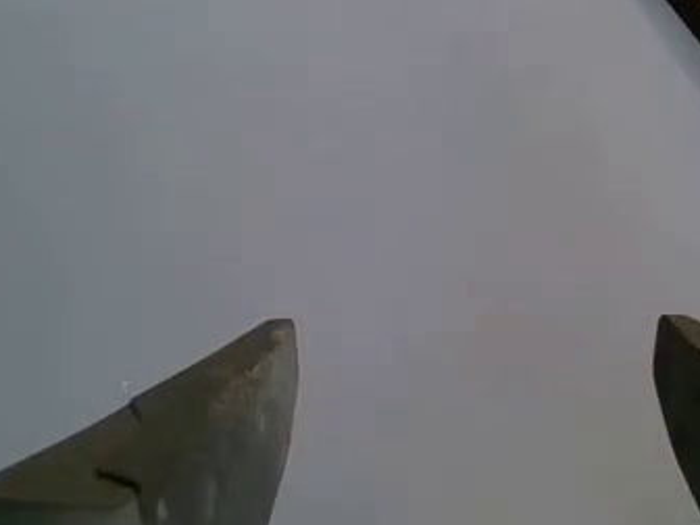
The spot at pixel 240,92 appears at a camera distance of 35 cm.
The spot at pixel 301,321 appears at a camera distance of 30 cm.
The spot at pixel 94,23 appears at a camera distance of 35 cm.
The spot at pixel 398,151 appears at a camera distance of 34 cm.
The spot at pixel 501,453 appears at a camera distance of 29 cm.
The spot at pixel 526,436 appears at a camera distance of 29 cm.
